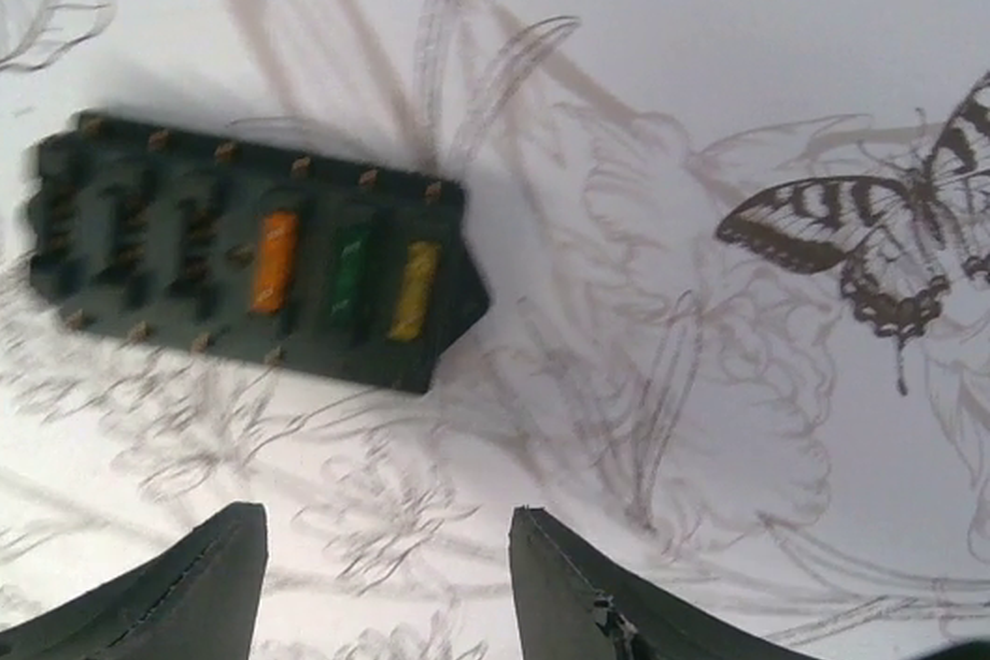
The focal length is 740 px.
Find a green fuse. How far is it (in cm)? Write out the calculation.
Pixel: (352, 240)
Edge pixels: (340, 326), (356, 225)
Size in the image = sqrt((356 - 340)**2 + (326 - 225)**2) = 102 px
Real size ~ 2.1 cm
Distance = focal length * real size / size in the image = 740 * 2.1 / 102 = 15.2 cm
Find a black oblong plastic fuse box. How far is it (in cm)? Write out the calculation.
Pixel: (215, 245)
Edge pixels: (26, 208), (488, 299)
Size in the image = sqrt((488 - 26)**2 + (299 - 208)**2) = 471 px
Real size ~ 10.6 cm
Distance = focal length * real size / size in the image = 740 * 10.6 / 471 = 16.7 cm
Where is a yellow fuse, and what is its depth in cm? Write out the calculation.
Pixel: (423, 251)
Edge pixels: (403, 340), (426, 242)
Size in the image = sqrt((426 - 403)**2 + (340 - 242)**2) = 101 px
Real size ~ 2.0 cm
Distance = focal length * real size / size in the image = 740 * 2.0 / 101 = 14.7 cm
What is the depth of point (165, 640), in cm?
8.6
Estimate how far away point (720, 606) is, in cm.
20.3
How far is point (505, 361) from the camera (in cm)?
18.8
